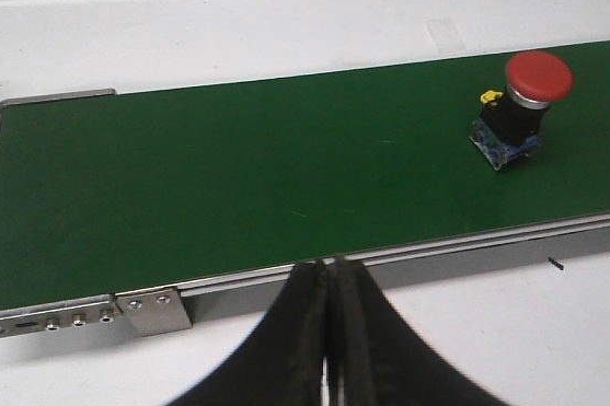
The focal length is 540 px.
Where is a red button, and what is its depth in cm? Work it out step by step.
Position in the image: (537, 72)
Endpoints: (507, 76), (572, 76)
Size in pixels = 572 - 507 = 65 px
Actual size: about 3.6 cm
Depth = focal length * actual size / size in pixels = 540 * 3.6 / 65 = 29.9 cm
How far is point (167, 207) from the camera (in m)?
0.332
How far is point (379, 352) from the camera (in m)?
0.078
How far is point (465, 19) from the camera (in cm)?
55.0
